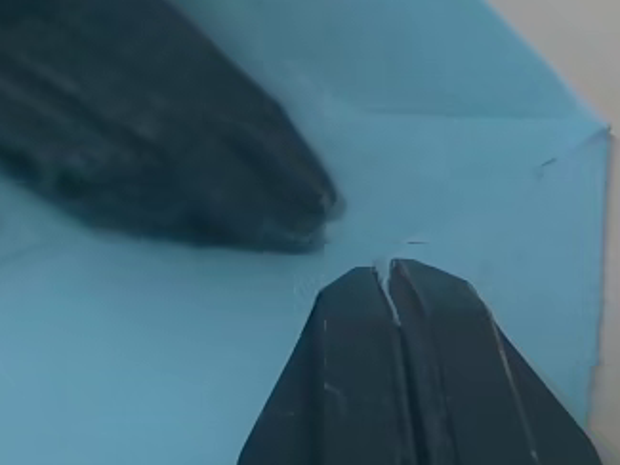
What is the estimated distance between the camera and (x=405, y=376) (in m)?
0.07

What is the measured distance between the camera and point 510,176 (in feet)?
0.36

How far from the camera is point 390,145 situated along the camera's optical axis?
0.12 metres

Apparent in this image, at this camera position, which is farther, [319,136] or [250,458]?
[319,136]

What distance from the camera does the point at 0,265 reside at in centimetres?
11.7

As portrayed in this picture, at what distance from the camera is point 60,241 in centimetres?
12.0

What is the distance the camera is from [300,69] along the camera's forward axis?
0.429 ft

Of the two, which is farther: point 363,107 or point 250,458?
point 363,107

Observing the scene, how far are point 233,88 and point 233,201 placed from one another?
0.055 ft

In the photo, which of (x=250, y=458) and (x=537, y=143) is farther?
(x=537, y=143)

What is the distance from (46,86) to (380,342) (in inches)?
2.32

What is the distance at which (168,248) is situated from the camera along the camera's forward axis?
118mm

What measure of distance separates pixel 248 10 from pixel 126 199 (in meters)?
0.05

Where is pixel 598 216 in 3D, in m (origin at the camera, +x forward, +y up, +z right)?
(0.105, 0.002, 0.041)

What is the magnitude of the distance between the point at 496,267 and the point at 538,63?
0.04 meters

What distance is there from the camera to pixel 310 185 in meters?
0.10

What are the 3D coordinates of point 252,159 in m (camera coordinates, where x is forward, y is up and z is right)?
(0.104, 0.010, -0.008)

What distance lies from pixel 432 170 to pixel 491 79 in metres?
0.02

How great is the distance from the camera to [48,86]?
100mm

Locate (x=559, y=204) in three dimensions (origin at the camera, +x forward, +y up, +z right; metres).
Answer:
(0.107, 0.004, 0.036)
